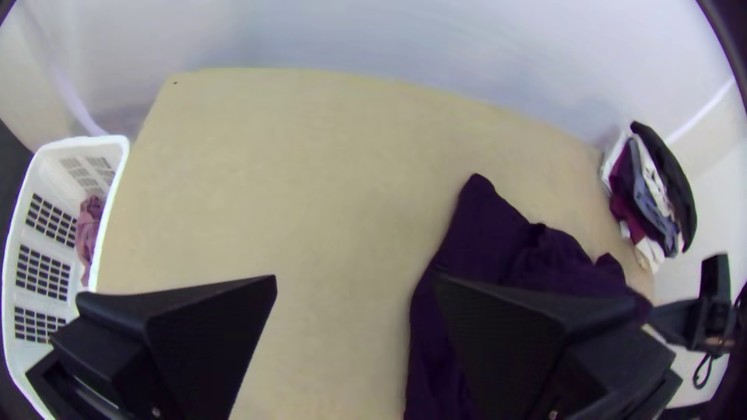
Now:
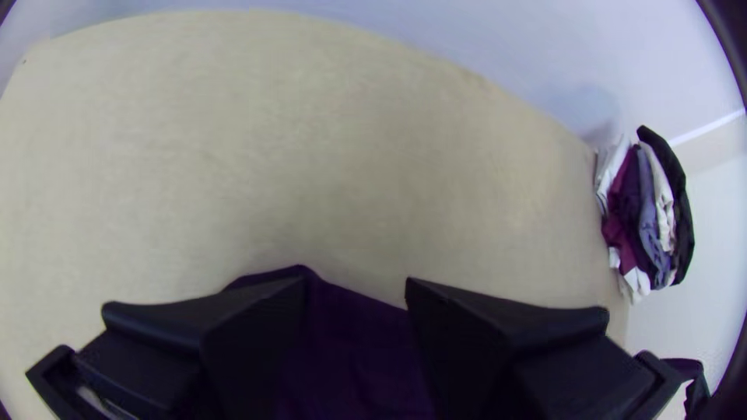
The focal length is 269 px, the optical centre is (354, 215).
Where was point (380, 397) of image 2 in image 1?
[462, 269]
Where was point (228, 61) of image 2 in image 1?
[367, 104]
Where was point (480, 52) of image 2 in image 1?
[502, 90]
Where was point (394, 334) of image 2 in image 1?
[466, 234]
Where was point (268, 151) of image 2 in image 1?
[399, 149]
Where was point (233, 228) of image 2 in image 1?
[387, 180]
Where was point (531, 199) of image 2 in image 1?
[540, 179]
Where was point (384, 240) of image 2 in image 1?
[456, 191]
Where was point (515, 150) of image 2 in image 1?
[527, 151]
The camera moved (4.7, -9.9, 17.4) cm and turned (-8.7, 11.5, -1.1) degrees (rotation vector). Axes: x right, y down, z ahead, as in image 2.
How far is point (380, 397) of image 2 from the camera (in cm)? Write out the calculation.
Match in image 1: (462, 269)
Lens distortion: too large to triangulate
Depth by eye ≈ 14.5 cm
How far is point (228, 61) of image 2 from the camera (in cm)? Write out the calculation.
Match in image 1: (367, 104)
Lens distortion: too large to triangulate
Depth by eye ≈ 16.4 cm
